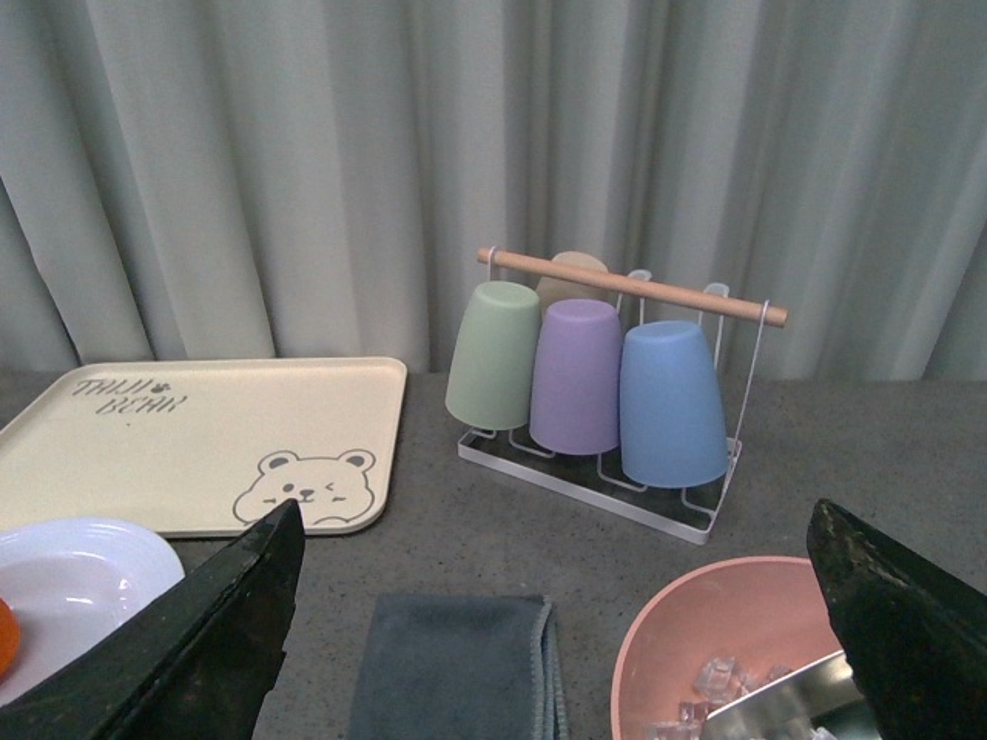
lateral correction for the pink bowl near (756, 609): right
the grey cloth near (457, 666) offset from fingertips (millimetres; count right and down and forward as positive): (-31, 275, 162)
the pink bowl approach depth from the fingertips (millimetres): 154
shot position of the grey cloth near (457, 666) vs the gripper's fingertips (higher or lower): lower
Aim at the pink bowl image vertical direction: down
